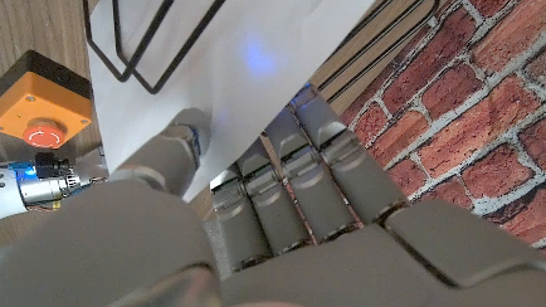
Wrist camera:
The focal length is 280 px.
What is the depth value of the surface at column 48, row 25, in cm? 31.6 cm.
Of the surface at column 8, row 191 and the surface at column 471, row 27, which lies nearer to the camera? The surface at column 8, row 191.
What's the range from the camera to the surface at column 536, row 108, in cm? 36.9 cm.
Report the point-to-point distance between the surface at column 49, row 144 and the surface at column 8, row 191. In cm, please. 10.1 cm.
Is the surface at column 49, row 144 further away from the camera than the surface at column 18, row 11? Yes.
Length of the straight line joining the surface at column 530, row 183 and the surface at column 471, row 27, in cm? 23.0 cm.
